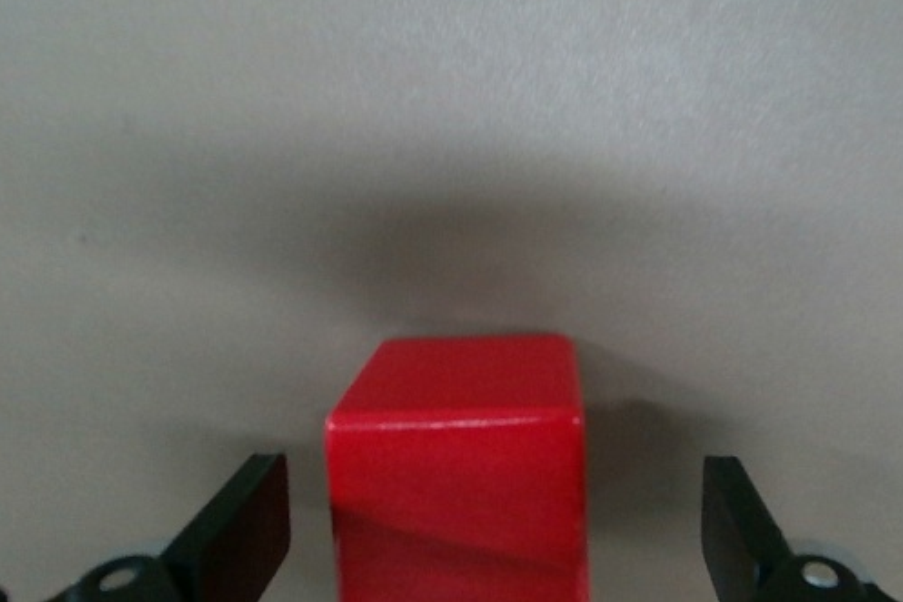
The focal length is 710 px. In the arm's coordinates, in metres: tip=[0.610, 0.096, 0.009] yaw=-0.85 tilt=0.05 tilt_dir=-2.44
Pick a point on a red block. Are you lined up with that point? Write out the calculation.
Red block: pixel (460, 464)
Going straight down, the gripper lands at: (497, 472)
Offset right in the image ≈ -0.005 m
Offset up in the image ≈ 0.017 m
Image right, in the arm's axes = (cos(yaw), sin(yaw)) = (cos(-0.85), sin(-0.85)) = (0.660, -0.751)
Image up, in the arm's axes = (-sin(yaw), cos(yaw)) = (0.751, 0.660)
Move = offset right × image right + offset up × image up = -0.005 × (0.660, -0.751) + 0.017 × (0.751, 0.660) = (0.009, 0.015) m
New position = tip + move = (0.610, 0.096) + (0.009, 0.015) = (0.619, 0.111) m
Length of the move = √(0.009² + 0.015²) = 0.017 m
Lined up (within 0.02 m)? 0.017 < 0.02, so yes
